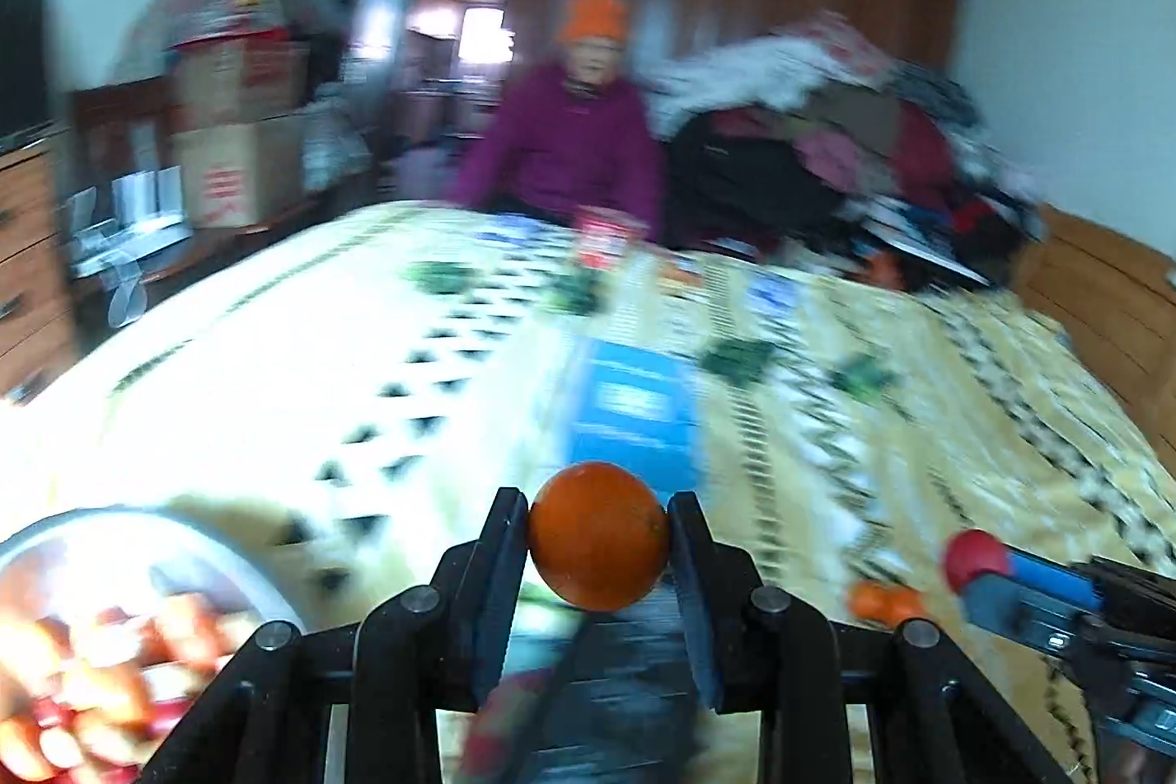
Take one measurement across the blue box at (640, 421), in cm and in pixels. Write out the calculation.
Actual span ≈ 9.0 cm
Endpoints: (567, 404), (699, 436)
Span in pixels = √((699 − 567)² + (436 − 404)²) = 136 px
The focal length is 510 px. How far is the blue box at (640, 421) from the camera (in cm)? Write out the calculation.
Depth = focal length × actual span / span in pixels = 510 × 9.0 / 136 = 33.8 cm
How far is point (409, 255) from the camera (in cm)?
88.2
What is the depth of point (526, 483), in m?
0.454
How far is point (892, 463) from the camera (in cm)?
61.4
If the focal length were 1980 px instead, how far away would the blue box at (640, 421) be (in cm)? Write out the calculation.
Depth = focal length × actual span / span in pixels = 1980 × 9.0 / 136 = 131.0 cm
